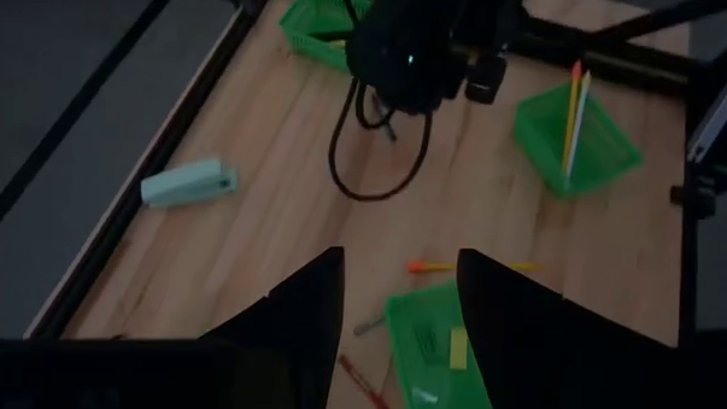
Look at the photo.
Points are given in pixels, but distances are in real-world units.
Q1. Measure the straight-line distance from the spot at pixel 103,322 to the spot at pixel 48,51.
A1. approximately 1.77 m

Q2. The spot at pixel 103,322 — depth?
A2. approximately 0.48 m

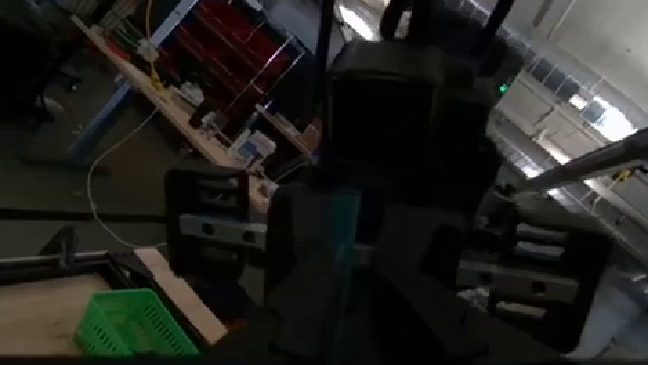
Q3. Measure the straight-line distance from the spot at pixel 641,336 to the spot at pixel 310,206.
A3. approximately 5.10 m

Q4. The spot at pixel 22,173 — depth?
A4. approximately 2.27 m

